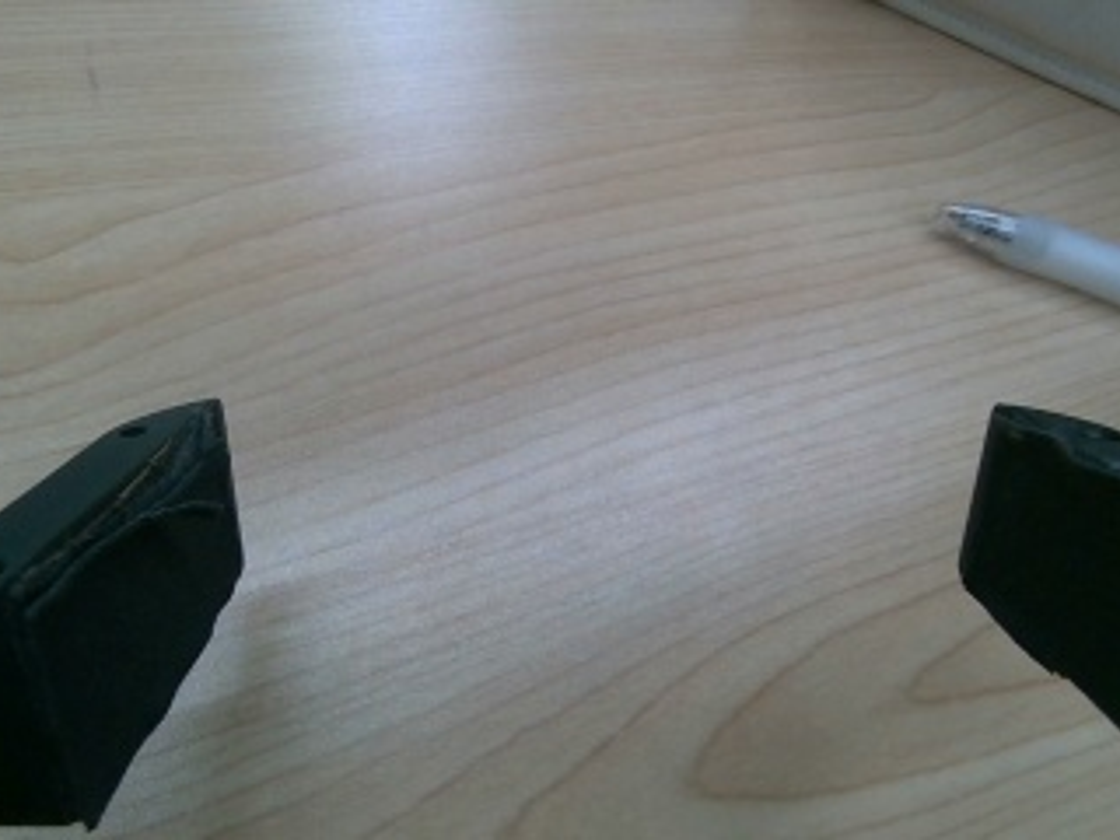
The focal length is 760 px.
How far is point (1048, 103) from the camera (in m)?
0.210
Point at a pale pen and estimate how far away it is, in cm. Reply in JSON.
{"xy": [1118, 274], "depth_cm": 16.8}
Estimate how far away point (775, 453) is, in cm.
13.9
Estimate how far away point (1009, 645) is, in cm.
12.6
